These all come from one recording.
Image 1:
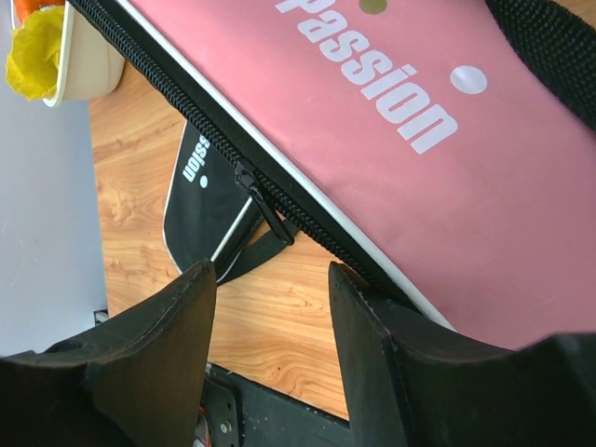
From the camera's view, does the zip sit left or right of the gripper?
left
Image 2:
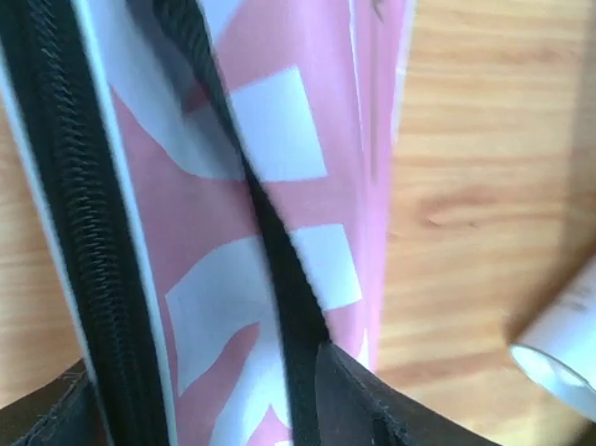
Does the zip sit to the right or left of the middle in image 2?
left
